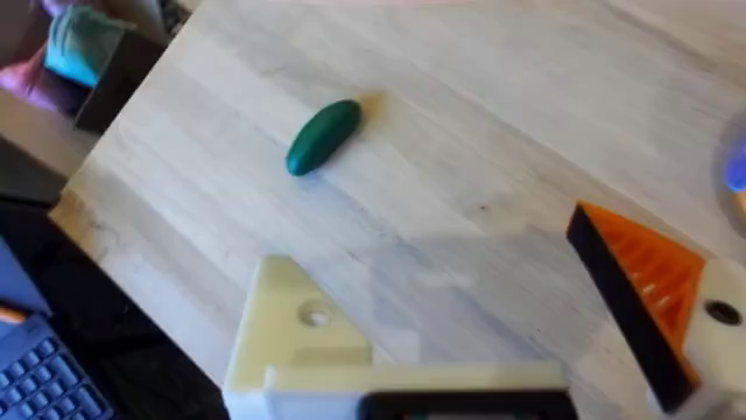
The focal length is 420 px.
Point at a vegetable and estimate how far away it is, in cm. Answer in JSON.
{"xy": [323, 135], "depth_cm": 40.4}
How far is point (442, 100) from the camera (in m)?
0.410
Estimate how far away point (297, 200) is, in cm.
42.1
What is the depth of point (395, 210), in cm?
39.7
